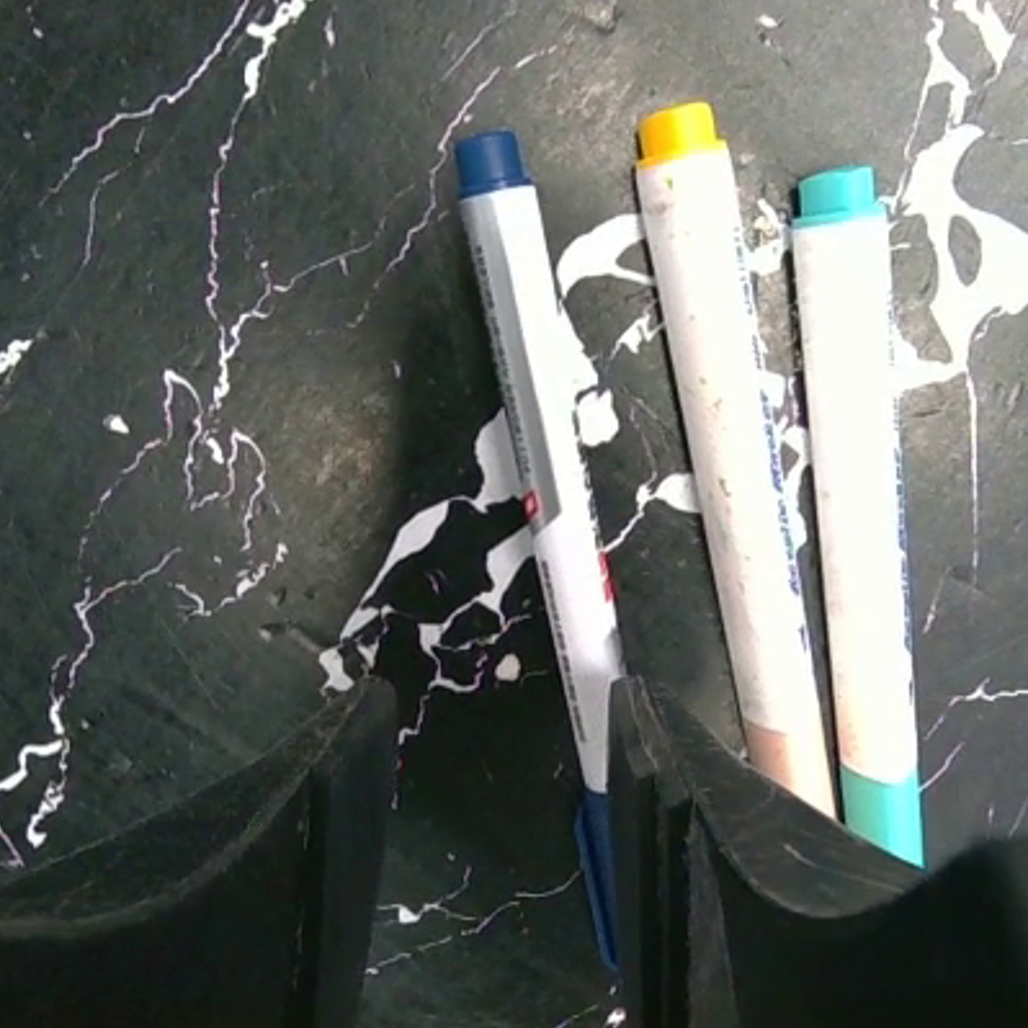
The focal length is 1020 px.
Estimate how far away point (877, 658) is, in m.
0.158
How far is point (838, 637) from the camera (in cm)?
16.0
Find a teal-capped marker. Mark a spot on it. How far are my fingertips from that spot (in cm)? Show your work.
Where the fingertips would meet: pixel (500, 695), depth ≈ 14.9 cm
Teal-capped marker: pixel (843, 248), depth ≈ 13.8 cm
Forward = object depth − fingertip depth = 13.8 − 14.9 = -1.1 cm
Right of the fingertips ≈ 4.7 cm
Down from the fingertips ≈ -6.2 cm
Straight-line distance = √(forward² + right² + down²) = √((-1.1)² + 4.7² + (-6.2)²) = 7.9 cm
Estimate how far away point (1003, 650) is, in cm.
16.7
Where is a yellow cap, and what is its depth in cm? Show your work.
Position in the image: (676, 132)
Edges: (640, 140), (715, 122)
Size in pixels = √((715 − 640)² + (140 − 122)²) = 77 px
Physical size ≈ 1.0 cm
Distance = focal length × physical size / size in pixels = 1020 × 1.0 / 77 = 13.2 cm
